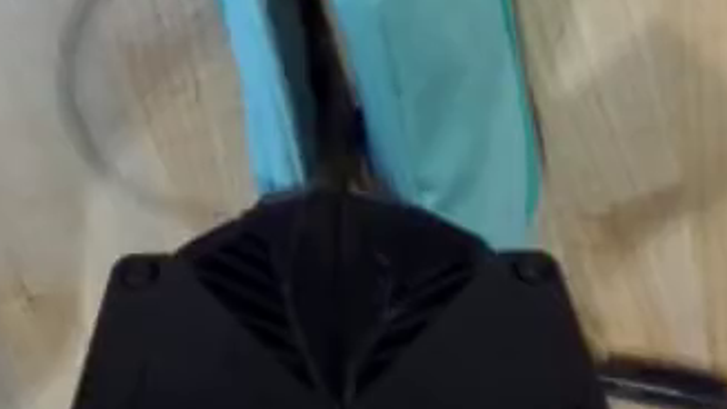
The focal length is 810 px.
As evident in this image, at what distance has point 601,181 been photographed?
11.65 inches

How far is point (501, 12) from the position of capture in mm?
233

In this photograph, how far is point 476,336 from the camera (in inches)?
5.31

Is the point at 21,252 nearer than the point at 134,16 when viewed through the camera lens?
No

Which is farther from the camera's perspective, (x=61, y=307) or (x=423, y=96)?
(x=61, y=307)

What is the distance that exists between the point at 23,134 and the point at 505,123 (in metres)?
0.18

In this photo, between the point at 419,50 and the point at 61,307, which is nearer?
the point at 419,50

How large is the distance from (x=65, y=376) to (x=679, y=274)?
0.819 feet

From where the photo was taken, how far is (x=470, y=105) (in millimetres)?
220

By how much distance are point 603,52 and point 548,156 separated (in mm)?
41

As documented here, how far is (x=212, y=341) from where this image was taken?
135 mm

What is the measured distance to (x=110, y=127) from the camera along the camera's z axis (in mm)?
295

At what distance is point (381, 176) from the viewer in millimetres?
205

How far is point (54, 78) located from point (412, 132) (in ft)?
0.50

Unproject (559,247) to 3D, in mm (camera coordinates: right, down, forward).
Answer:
(73, 16, 308)

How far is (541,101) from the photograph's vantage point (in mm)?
284

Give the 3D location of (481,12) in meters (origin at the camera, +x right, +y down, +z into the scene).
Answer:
(0.032, -0.053, 0.222)
